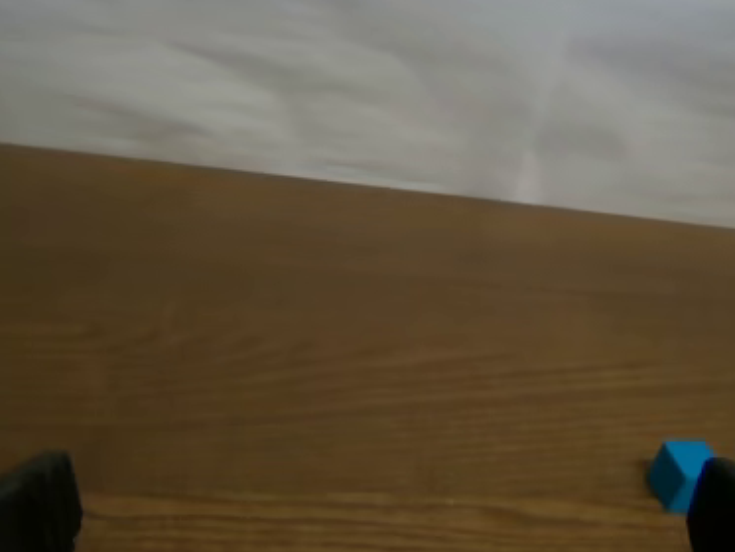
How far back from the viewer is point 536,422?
1.269ft

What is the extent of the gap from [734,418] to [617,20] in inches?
14.73

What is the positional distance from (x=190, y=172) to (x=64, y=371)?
291 mm

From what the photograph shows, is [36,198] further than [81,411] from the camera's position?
Yes

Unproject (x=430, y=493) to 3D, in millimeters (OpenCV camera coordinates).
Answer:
(32, 111, 327)

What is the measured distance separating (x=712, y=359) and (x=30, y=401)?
0.461 meters

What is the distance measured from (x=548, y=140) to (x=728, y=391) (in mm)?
304

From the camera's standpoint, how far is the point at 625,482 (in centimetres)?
35.7

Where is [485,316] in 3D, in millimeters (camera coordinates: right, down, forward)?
(89, 30, 479)

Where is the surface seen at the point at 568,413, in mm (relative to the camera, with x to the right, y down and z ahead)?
(126, 86, 399)

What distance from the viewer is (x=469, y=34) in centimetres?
58.2

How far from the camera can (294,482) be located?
12.58 inches

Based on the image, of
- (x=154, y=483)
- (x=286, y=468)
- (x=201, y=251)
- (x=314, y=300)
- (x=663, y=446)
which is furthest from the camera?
(x=201, y=251)

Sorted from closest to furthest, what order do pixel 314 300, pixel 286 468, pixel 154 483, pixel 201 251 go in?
pixel 154 483
pixel 286 468
pixel 314 300
pixel 201 251

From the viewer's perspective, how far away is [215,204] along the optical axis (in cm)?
55.8

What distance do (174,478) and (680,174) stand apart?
609 mm

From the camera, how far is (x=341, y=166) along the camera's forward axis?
2.103ft

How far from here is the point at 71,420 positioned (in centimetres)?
32.8

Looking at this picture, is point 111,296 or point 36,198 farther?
point 36,198

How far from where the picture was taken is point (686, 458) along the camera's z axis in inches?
13.58

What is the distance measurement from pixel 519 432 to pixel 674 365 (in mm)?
163

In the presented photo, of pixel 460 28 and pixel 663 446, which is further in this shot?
pixel 460 28

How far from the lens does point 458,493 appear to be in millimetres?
330
